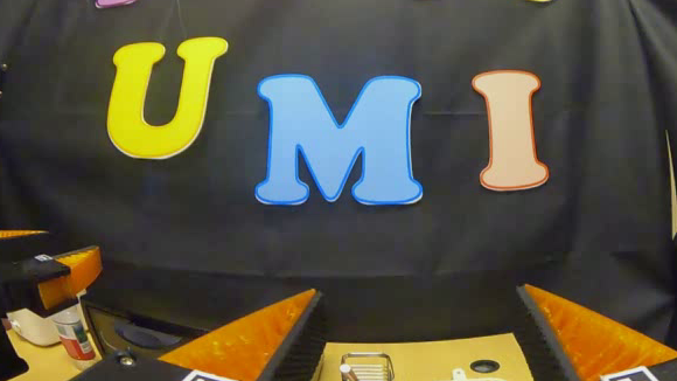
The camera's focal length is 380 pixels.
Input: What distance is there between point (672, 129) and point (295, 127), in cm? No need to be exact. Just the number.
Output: 85
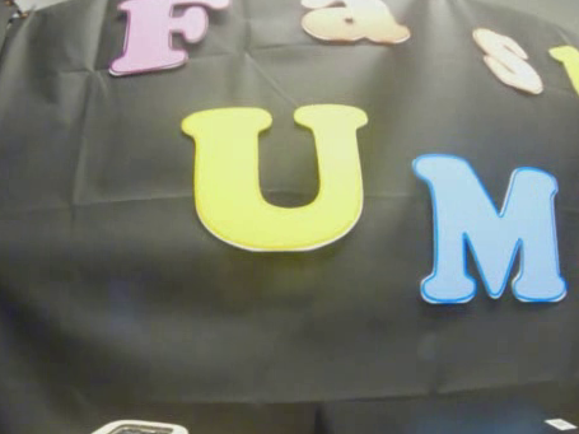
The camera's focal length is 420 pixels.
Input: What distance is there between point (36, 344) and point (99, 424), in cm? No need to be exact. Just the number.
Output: 22
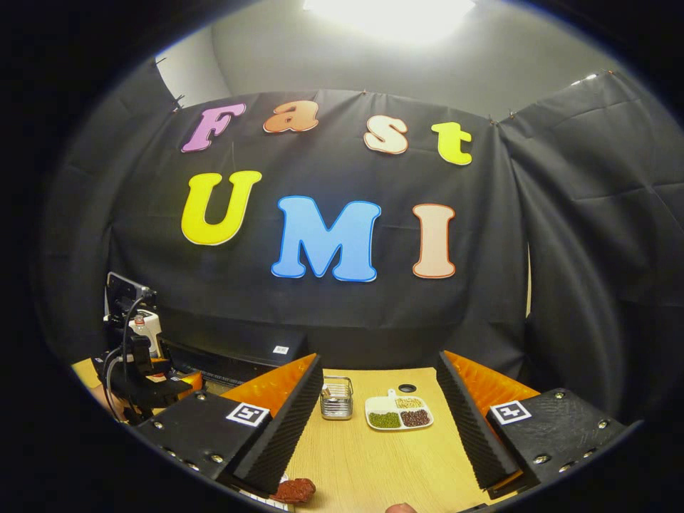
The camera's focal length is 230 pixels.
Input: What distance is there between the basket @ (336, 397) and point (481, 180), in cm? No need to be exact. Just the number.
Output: 100
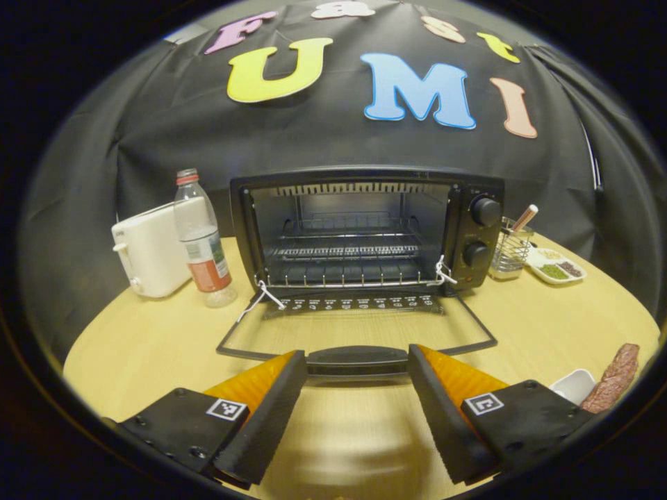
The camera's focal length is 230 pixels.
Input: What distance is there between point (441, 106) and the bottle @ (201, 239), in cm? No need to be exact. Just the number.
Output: 73
